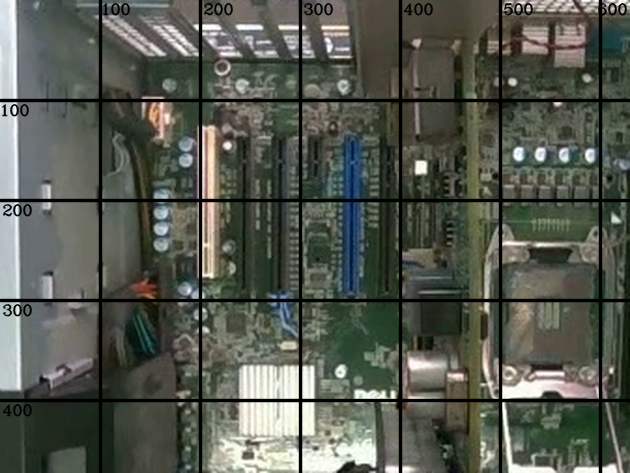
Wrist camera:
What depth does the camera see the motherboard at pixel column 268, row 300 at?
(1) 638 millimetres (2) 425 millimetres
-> 2
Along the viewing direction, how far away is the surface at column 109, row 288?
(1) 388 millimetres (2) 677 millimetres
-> 1
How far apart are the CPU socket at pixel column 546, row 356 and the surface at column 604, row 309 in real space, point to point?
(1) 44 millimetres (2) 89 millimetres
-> 1
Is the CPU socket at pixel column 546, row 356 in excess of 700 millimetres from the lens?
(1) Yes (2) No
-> 2
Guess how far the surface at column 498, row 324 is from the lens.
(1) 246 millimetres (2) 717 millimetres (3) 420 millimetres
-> 3
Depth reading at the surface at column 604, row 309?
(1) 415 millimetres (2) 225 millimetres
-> 1
